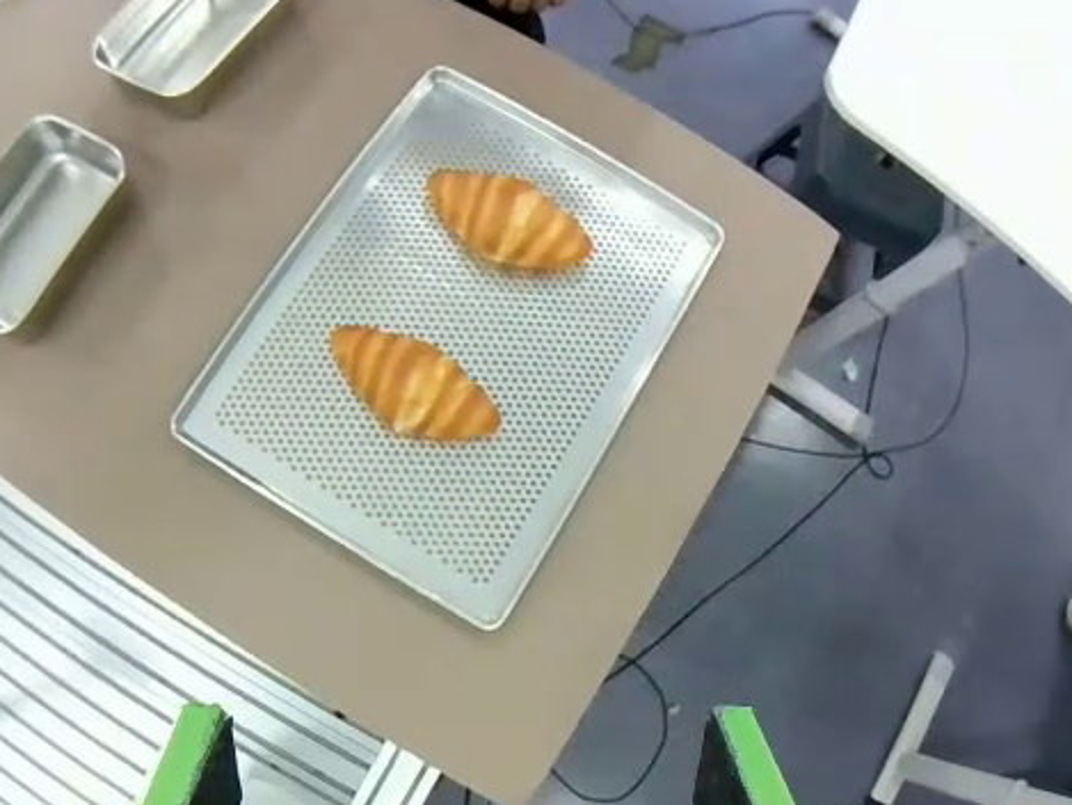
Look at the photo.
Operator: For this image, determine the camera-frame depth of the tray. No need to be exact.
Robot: 65 cm
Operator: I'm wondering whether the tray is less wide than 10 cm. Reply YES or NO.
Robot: NO
